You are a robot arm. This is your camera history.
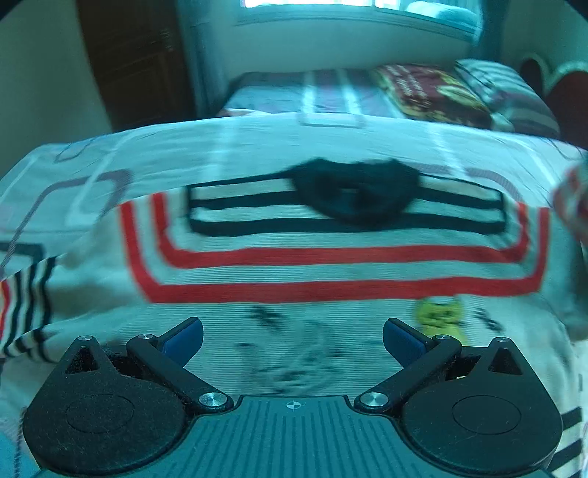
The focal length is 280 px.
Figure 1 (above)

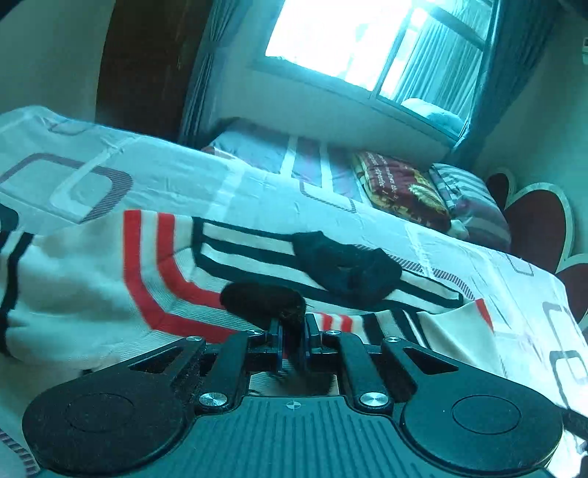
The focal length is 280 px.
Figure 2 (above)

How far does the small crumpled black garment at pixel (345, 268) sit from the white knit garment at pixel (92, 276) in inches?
11.0
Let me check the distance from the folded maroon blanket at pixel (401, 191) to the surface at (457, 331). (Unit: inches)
42.3
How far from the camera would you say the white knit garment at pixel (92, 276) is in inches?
7.6
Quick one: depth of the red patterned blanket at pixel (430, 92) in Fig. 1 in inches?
39.0
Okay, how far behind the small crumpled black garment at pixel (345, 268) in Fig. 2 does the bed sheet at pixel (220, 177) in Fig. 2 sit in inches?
3.1
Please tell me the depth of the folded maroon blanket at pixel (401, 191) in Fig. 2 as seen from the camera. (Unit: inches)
49.4
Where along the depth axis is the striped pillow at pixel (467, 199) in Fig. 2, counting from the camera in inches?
52.7
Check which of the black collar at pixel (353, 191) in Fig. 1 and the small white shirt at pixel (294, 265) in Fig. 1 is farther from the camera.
black collar
